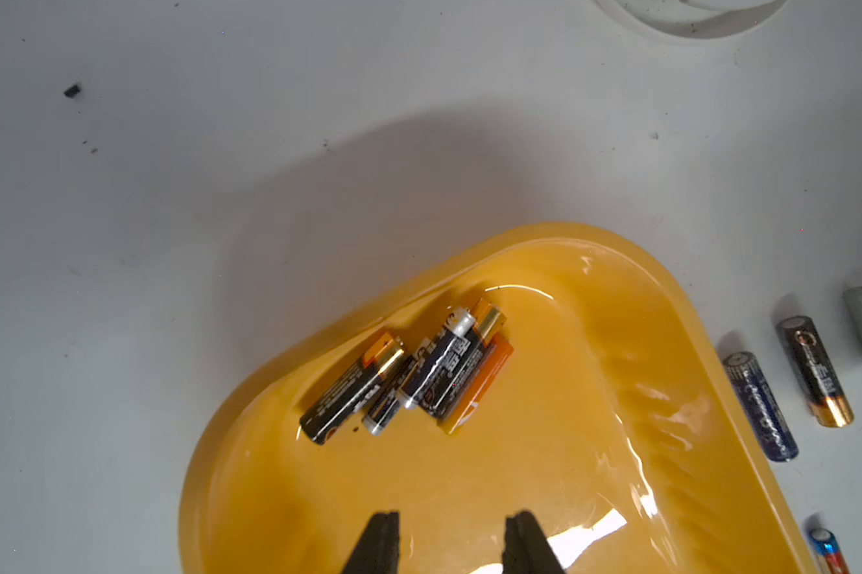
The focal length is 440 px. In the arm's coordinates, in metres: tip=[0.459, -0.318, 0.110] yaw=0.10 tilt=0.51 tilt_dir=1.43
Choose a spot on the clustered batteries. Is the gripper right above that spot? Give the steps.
Clustered batteries: at (432, 374)
Where the gripper would land: (429, 421)
Gap right in the image ≈ 0.001 m
Gap up in the image ≈ 0.019 m
Image right, in the arm's axes = (cos(yaw), sin(yaw)) = (cos(0.10), sin(0.10)) = (0.995, 0.100)
Image up, in the arm's axes = (-sin(yaw), cos(yaw)) = (-0.100, 0.995)
Move = gap right × image right + gap up × image up = 0.001 × (0.995, 0.100) + 0.019 × (-0.100, 0.995) = (-0.001, 0.019) m
Target = tip + move = (0.459, -0.318) + (-0.001, 0.019) = (0.458, -0.299) m
Length of the move = √((-0.001)² + 0.019²) = 0.019 m
Lined up (within 0.02 m)? 0.019 < 0.02, so yes
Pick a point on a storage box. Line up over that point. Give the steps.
Storage box: at (513, 460)
Where the gripper would land: (429, 421)
Gap right in the image ≈ 0.037 m
Gap up in the image ≈ -0.021 m
Image right, in the arm's axes = (cos(yaw), sin(yaw)) = (cos(0.10), sin(0.10)) = (0.995, 0.100)
Image up, in the arm's axes = (-sin(yaw), cos(yaw)) = (-0.100, 0.995)
Move = gap right × image right + gap up × image up = 0.037 × (0.995, 0.100) + (-0.021) × (-0.100, 0.995) = (0.039, -0.017) m
Target = tip + move = (0.459, -0.318) + (0.039, -0.017) = (0.498, -0.335) m
Length of the move = √(0.039² + (-0.017)²) = 0.043 m
Lined up before moving (within 0.02 m)? 0.043 ≥ 0.02, so no
